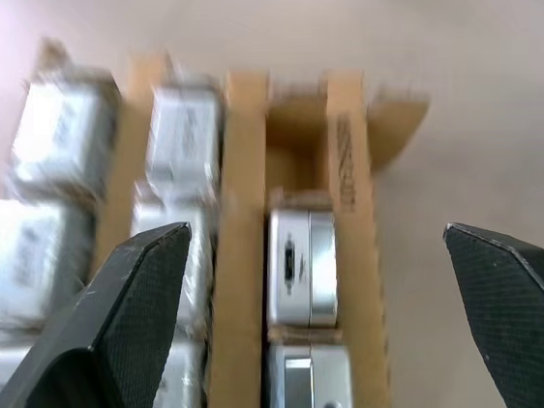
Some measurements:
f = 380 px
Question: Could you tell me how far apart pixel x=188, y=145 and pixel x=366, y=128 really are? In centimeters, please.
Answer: 8.1

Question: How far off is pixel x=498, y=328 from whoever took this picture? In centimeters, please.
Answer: 7.6

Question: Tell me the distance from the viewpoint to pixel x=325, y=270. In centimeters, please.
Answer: 14.1

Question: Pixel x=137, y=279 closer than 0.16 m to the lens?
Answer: Yes

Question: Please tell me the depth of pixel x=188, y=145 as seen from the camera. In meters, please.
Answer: 0.157

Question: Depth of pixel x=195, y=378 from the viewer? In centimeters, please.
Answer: 12.4

